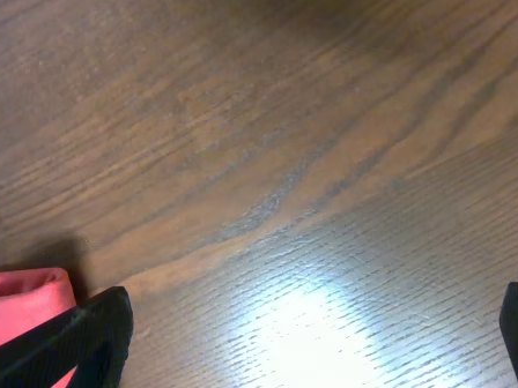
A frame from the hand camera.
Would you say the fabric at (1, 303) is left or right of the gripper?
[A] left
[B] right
[A]
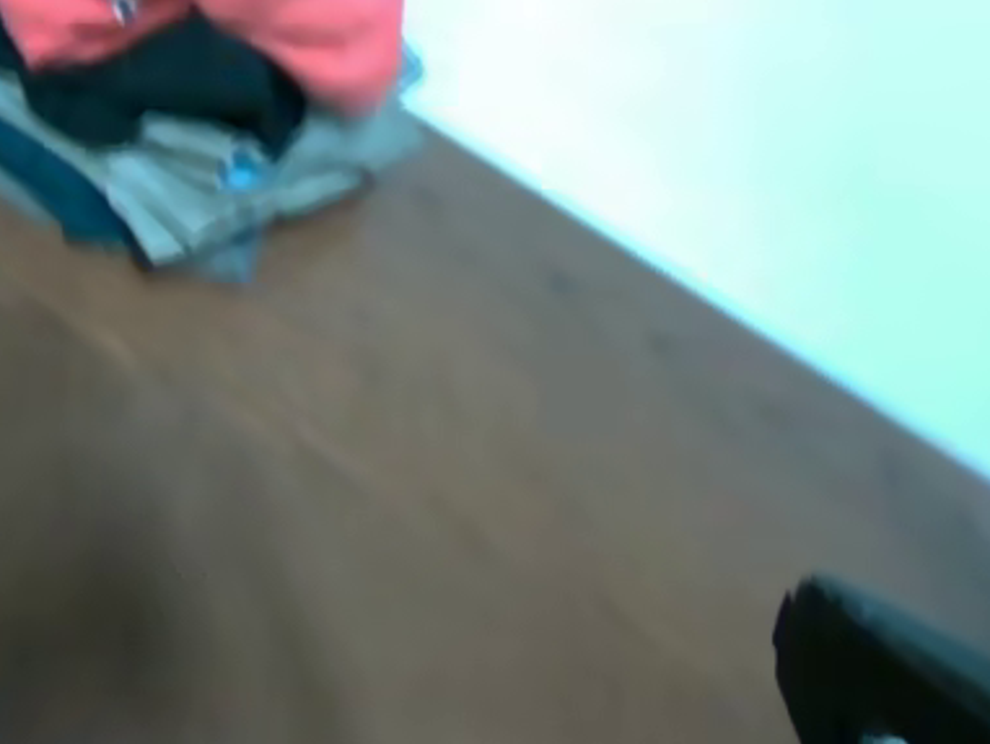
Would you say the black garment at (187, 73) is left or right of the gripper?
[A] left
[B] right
[A]
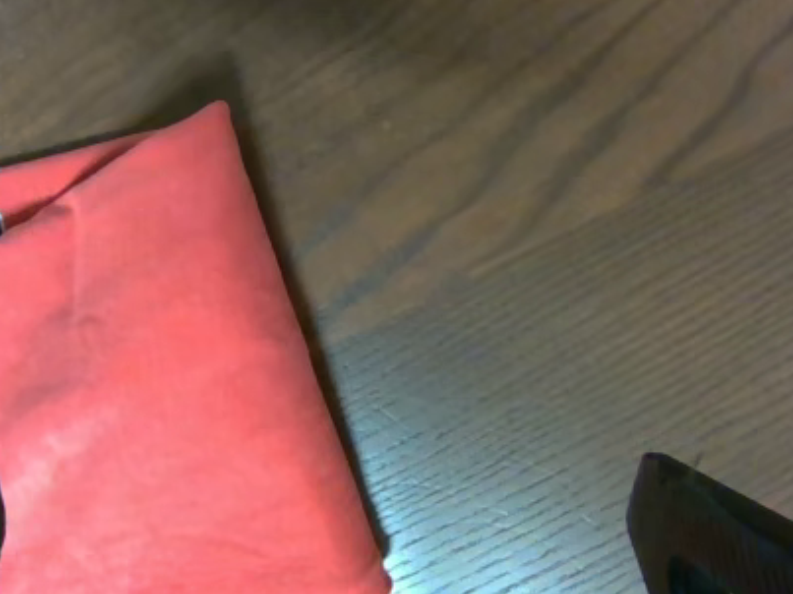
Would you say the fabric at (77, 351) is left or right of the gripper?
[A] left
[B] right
[A]
